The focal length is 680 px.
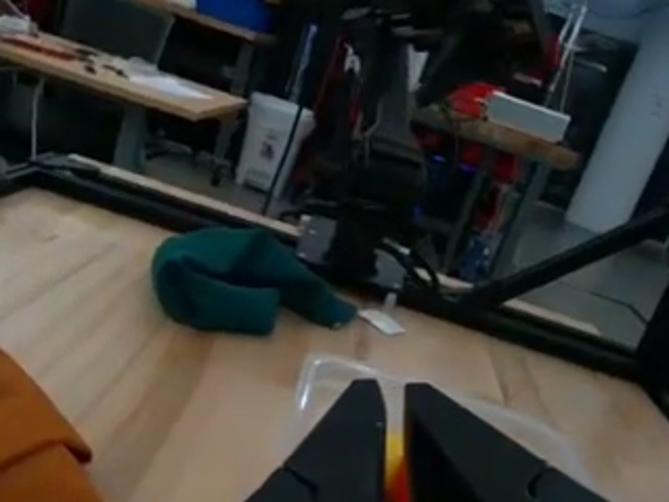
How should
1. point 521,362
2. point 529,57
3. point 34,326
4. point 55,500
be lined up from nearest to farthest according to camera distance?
point 55,500 < point 34,326 < point 529,57 < point 521,362

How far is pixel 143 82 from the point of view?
235.9 centimetres

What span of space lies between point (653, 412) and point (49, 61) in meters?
2.07

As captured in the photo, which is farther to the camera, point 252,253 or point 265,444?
point 252,253

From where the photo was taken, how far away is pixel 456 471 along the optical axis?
7.5 centimetres

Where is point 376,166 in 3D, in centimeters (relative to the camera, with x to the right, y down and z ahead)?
(4.4, -8.6, 71.7)

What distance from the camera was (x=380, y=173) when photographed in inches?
28.27

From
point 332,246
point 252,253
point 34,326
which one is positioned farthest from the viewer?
point 332,246

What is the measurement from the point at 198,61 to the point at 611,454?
4.68m

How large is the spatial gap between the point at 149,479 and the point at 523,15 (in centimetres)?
41.8

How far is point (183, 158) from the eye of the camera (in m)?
5.25

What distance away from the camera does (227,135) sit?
5249 millimetres

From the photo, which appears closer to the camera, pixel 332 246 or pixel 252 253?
pixel 252 253

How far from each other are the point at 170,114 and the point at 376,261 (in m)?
1.58

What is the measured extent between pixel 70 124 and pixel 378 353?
2297 mm

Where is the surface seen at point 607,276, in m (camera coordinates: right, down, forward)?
(1.849, 0.175, 4.600)

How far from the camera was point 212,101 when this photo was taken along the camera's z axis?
2478 millimetres

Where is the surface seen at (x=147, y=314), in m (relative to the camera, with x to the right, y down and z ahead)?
(-0.153, 0.052, 0.554)

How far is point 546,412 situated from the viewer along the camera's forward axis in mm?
620

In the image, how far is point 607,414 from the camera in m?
0.66

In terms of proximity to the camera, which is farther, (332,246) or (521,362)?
(332,246)

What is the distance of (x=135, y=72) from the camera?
2493mm

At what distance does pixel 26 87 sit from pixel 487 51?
2.49 meters
